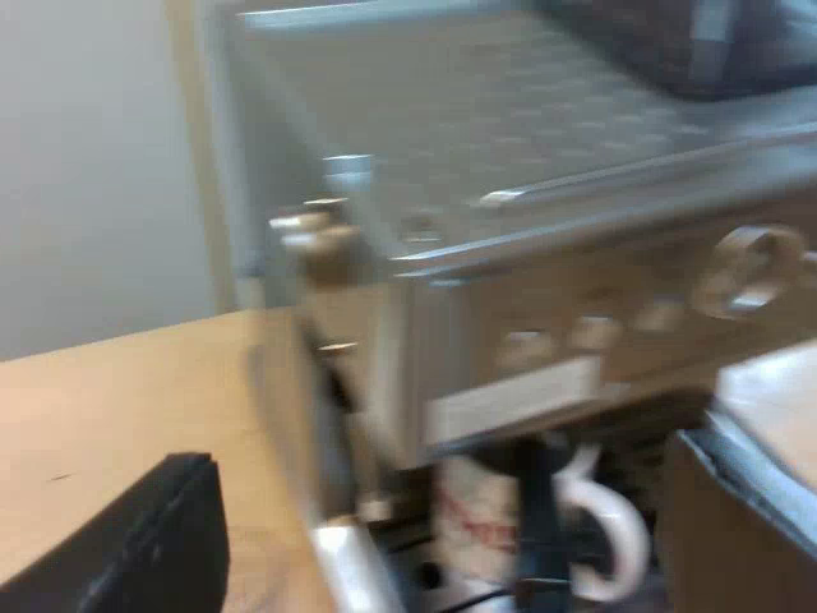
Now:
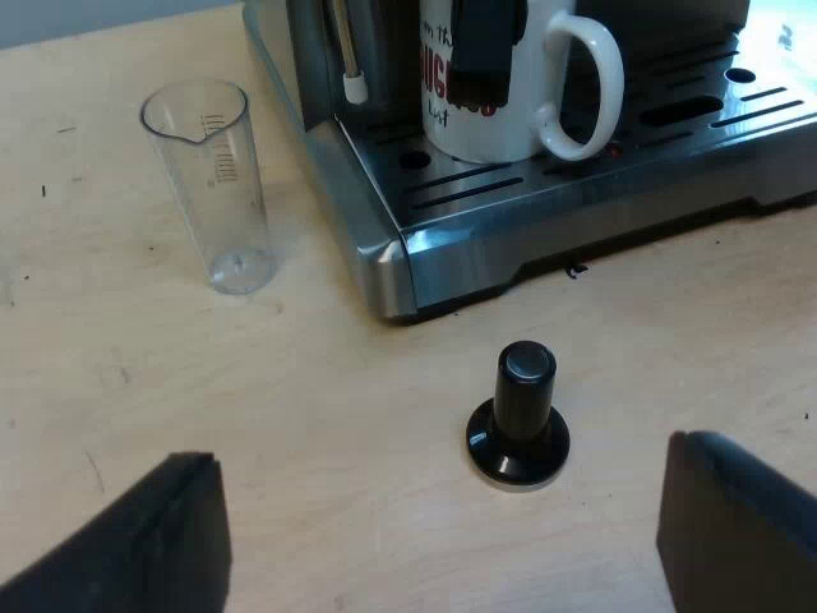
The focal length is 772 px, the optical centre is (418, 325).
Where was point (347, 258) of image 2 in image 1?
out of view
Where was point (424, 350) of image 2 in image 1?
out of view
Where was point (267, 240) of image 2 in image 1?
out of view
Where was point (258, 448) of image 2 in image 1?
out of view
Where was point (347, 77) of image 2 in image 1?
[375, 499]
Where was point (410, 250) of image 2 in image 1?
out of view
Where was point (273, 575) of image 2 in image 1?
out of view
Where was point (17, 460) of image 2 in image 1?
out of view
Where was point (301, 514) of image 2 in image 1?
out of view
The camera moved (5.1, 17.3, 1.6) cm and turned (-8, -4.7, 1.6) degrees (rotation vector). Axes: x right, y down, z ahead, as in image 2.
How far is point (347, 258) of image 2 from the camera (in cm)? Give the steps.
Same point in image 1: out of view, so can't triangulate
Depth ≈ 43.2 cm
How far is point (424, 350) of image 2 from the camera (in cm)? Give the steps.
Same point in image 1: out of view, so can't triangulate
Depth ≈ 42.1 cm
